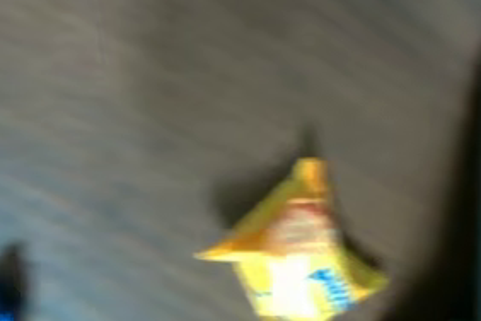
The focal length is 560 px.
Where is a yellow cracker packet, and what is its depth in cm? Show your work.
Position in the image: (304, 279)
Opposite edges: (252, 210), (339, 313)
Apparent size = √((339 − 252)² + (313 − 210)²) = 135 px
Actual size ≈ 5.5 cm
Depth = focal length × actual size / apparent size = 560 × 5.5 / 135 = 22.8 cm
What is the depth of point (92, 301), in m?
0.240
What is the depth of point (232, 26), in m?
0.250
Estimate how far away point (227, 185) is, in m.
0.250
